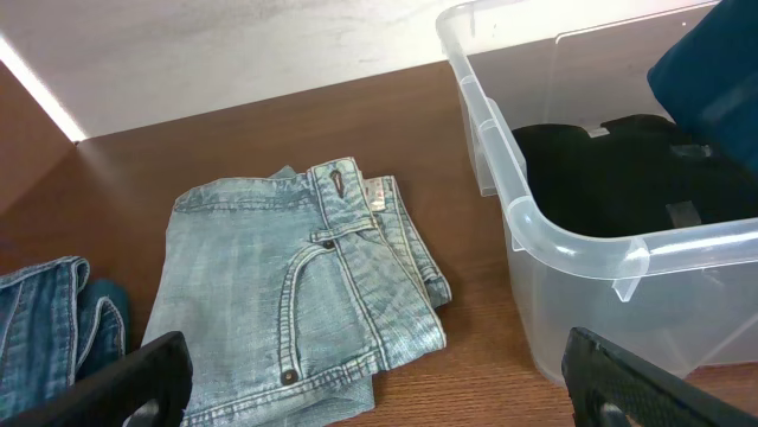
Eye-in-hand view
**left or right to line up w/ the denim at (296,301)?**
left

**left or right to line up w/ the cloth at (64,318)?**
left

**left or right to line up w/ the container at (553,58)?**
right

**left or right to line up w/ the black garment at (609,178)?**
right

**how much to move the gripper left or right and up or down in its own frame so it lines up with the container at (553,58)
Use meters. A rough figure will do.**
right: 0.15; up: 0.05

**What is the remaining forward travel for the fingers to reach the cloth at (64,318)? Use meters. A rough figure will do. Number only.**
0.13

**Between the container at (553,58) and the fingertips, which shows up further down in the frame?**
the fingertips

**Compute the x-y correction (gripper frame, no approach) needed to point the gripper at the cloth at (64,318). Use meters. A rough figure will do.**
left: 0.21; down: 0.10

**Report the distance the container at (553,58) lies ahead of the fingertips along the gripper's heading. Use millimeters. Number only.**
284

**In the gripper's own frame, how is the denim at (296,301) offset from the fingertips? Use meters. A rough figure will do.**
left: 0.06; down: 0.10; forward: 0.14

